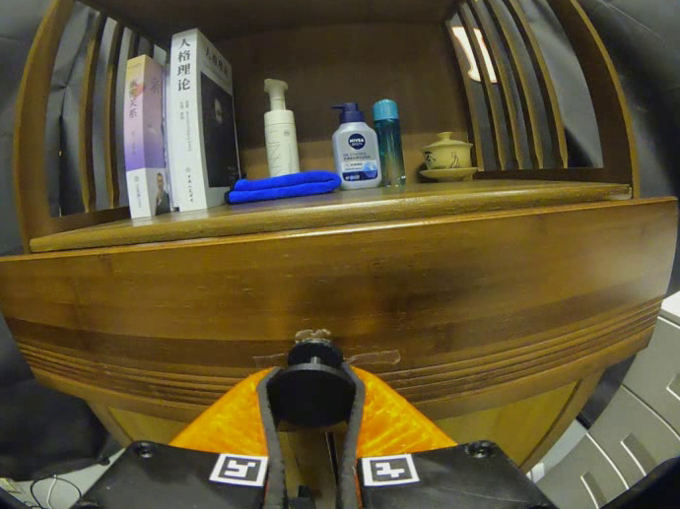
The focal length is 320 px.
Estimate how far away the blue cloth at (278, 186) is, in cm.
38.6
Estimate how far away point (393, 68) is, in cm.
48.5
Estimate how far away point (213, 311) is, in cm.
17.4
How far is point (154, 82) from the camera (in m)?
0.323
